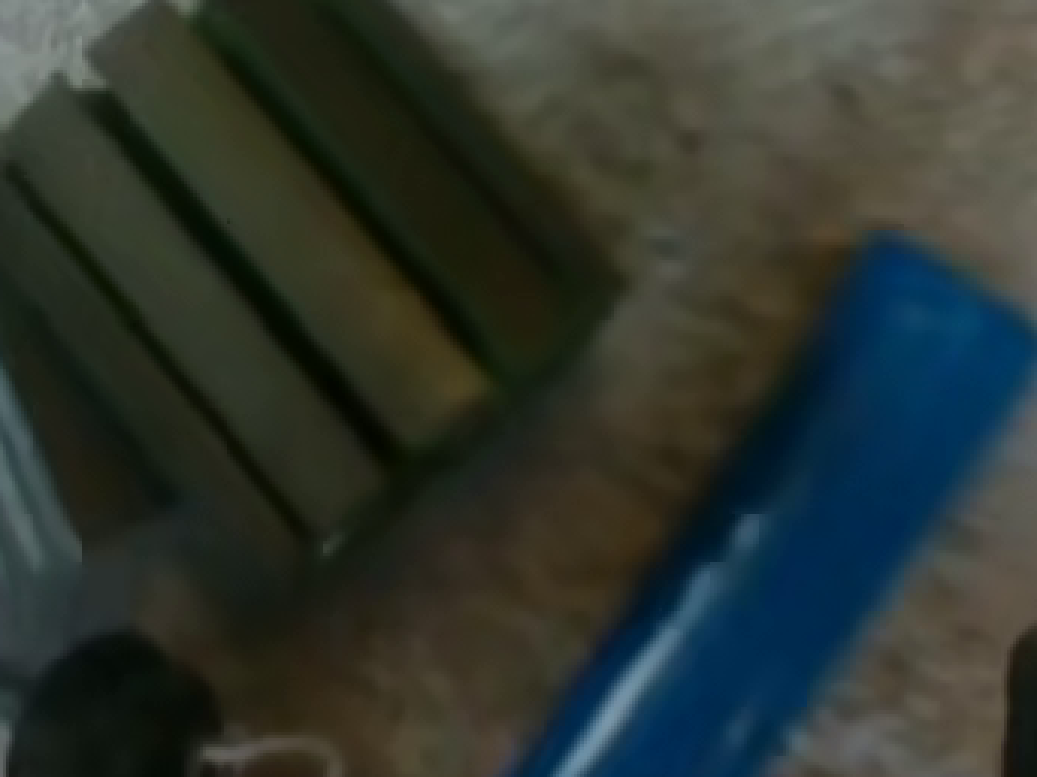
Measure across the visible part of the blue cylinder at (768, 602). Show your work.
True span: about 1.7 cm
Edges: (674, 539), (848, 655)
Apparent span = sqrt((848 - 674)^2 + (655 - 539)^2) = 209 px
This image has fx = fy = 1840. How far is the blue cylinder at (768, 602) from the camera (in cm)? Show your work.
Distance from the camera = focal length * true span / apparent span = 1840 * 1.7 / 209 = 15.0 cm
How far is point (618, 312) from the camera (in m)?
0.17
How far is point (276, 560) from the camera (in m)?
0.14
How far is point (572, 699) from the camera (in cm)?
15.8
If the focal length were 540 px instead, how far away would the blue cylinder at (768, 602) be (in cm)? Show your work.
Distance from the camera = focal length * true span / apparent span = 540 * 1.7 / 209 = 4.4 cm
